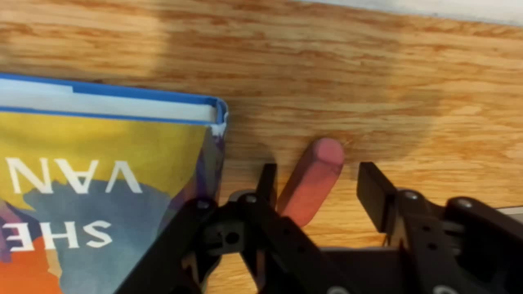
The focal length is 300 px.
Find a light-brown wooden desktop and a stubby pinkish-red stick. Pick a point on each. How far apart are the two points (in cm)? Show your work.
Light-brown wooden desktop: pixel (286, 61), depth: about 13.6 cm
Stubby pinkish-red stick: pixel (311, 185), depth: about 15.7 cm
Difference in the image plane: about 6.1 cm
Depth difference = 15.7 - 13.6 = 2.1 cm
Distance = sqrt(difference in the image plane^2 + depth difference^2) = sqrt(6.1^2 + 2.1^2) = 6.5 cm
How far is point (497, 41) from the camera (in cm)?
14.9
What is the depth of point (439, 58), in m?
0.148
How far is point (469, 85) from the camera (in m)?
0.160
